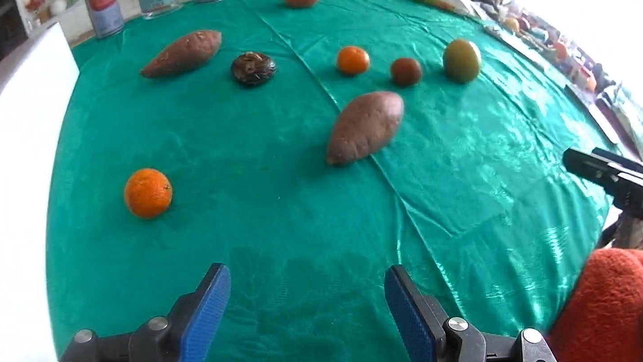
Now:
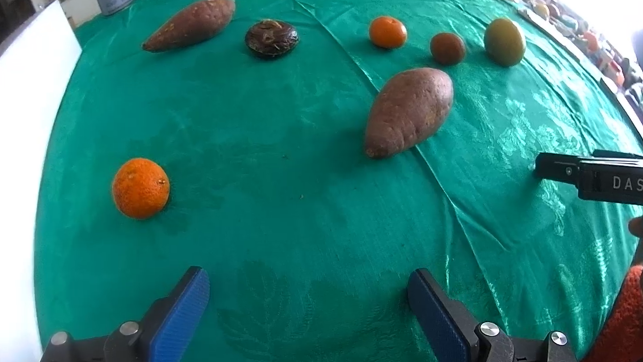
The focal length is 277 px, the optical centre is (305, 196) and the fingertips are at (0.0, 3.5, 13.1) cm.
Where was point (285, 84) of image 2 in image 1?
[264, 108]
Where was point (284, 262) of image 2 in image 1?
[266, 247]
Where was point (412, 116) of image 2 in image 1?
[365, 131]
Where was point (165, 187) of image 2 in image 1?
[169, 192]
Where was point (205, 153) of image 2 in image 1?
[200, 166]
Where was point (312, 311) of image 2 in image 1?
[288, 284]
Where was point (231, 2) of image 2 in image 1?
[218, 34]
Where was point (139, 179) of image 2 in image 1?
[150, 184]
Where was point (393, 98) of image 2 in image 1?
[349, 118]
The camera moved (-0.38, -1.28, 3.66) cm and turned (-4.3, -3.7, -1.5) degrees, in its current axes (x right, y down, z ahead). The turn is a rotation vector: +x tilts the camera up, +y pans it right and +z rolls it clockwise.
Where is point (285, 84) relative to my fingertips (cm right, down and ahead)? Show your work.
In image 1: (264, 108)
Lens distortion: small
With the camera's turn undone = (264, 108) rotated by (4.3, 3.7, 1.5) degrees = (284, 84)
Shift in x = 284 - 285 = -1 px, too small to triangulate
Depth ≈ 18.1 cm
Right of the camera ≈ -1.4 cm
Down from the camera ≈ -7.8 cm
From the fingertips = (right, down, depth) - fingertips = (-1.4, -7.8, 18.1) - (0.0, 3.5, 13.1) = (-1.4, -11.3, 5.0) cm
Between the fingers? no
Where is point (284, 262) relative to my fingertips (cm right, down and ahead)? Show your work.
In image 1: (266, 247)
Lens distortion: small
With the camera's turn undone = (266, 247) rotated by (4.3, 3.7, 1.5) degrees = (283, 225)
Shift in y = 225 - 262 = -37 px
Pixels from centre = 225 - 196 = 29 px
Depth = (focal length × move down - pixels from centre × move ahead) / shift = (277 × (-1.28) - 29 × 3.66) / (-37) = (-354.56 - 106.14) / (-37) = -460.7 / (-37) = 12.5 cm
Right of the camera = (x - centre x) × depth / focal length = (284 - 305) × 12.5 / 277 = -0.9 cm
Down from the camera = (y - centre y) × depth / focal length = (262 - 196) × 12.5 / 277 = 3.0 cm
From the fingertips = (right, down, depth) - fingertips = (-0.9, 3.0, 12.5) - (0.0, 3.5, 13.1) = (-0.9, -0.5, -0.6) cm
Between the fingers? yes
